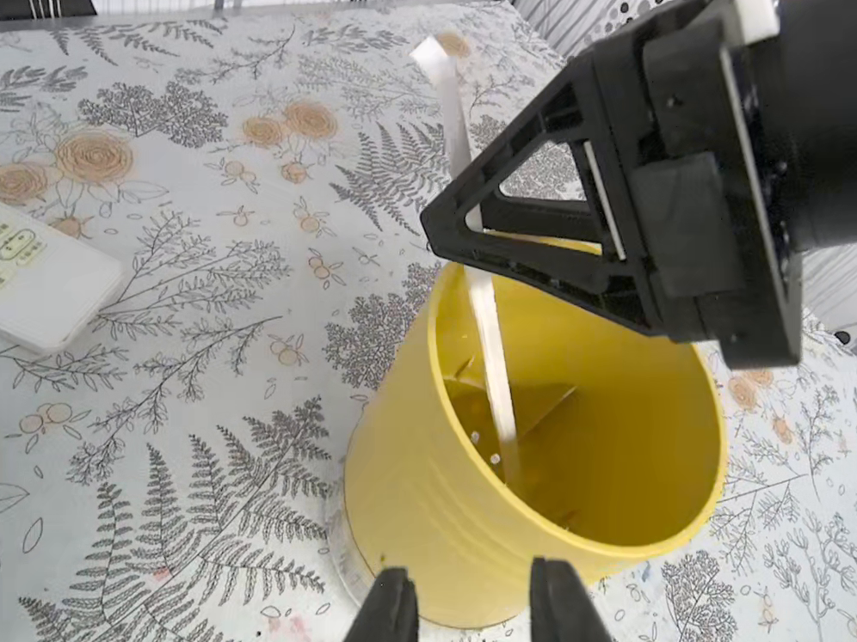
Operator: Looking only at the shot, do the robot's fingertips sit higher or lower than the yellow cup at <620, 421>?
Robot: Lower.
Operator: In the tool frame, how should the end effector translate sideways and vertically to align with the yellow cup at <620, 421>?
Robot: Right: 0.067 m and down: 0.088 m.
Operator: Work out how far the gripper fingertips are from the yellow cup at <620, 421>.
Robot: 0.175 m.
